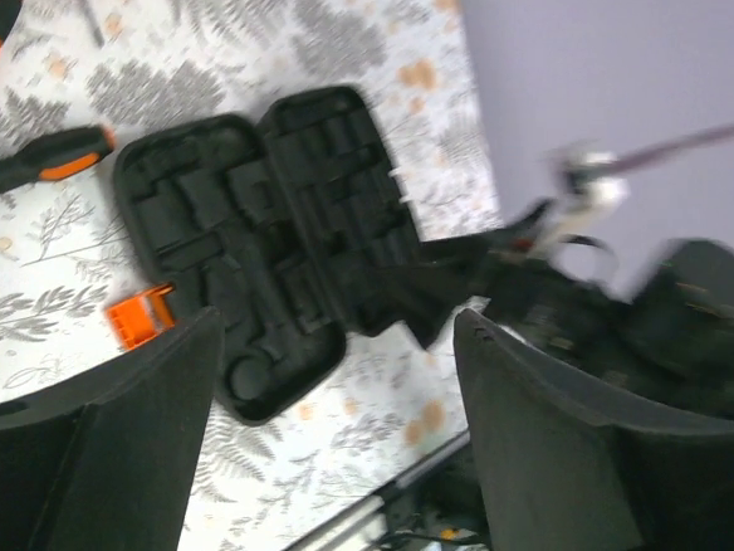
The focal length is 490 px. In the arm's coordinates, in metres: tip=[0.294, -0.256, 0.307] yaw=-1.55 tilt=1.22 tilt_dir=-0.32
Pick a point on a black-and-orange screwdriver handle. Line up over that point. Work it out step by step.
Black-and-orange screwdriver handle: at (59, 155)
Where the gripper would land: (78, 342)
Error right in the picture ~ -0.033 m
Error up in the picture ~ 0.125 m
Picture right, in the arm's axes = (cos(yaw), sin(yaw)) = (cos(-1.55), sin(-1.55)) = (0.021, -1.000)
Picture up, in the arm's axes = (-sin(yaw), cos(yaw)) = (1.000, 0.021)
Move = error right * picture right + error up * picture up = -0.033 * (0.021, -1.000) + 0.125 * (1.000, 0.021) = (0.124, 0.036) m
Target = tip + move = (0.294, -0.256) + (0.124, 0.036) = (0.418, -0.220) m
Distance to move = sqrt(0.124**2 + 0.036**2) = 0.129 m
Lined up before moving (within 0.02 m)? 0.129 >= 0.02, so no
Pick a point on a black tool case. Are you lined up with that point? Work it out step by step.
Black tool case: at (265, 223)
Where the gripper would land: (78, 342)
Error right in the picture ~ 0.138 m
Error up in the picture ~ 0.111 m
Picture right, in the arm's axes = (cos(yaw), sin(yaw)) = (cos(-1.55), sin(-1.55)) = (0.021, -1.000)
Picture up, in the arm's axes = (-sin(yaw), cos(yaw)) = (1.000, 0.021)
Move = error right * picture right + error up * picture up = 0.138 * (0.021, -1.000) + 0.111 * (1.000, 0.021) = (0.114, -0.136) m
Target = tip + move = (0.294, -0.256) + (0.114, -0.136) = (0.408, -0.392) m
Distance to move = sqrt(0.114**2 + (-0.136)**2) = 0.177 m
Lined up (within 0.02 m)? 0.177 >= 0.02, so no
